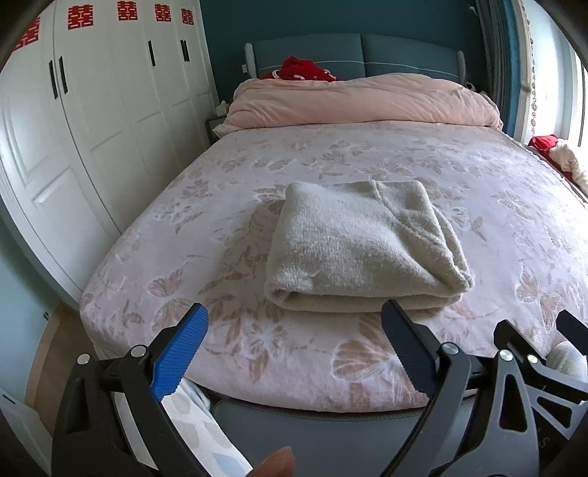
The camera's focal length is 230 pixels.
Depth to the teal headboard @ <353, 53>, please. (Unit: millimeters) 1315
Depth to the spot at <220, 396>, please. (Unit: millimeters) 226
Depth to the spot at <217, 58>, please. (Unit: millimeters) 1547
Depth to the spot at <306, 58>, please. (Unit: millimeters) 1387
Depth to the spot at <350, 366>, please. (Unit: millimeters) 217
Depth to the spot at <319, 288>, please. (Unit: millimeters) 246
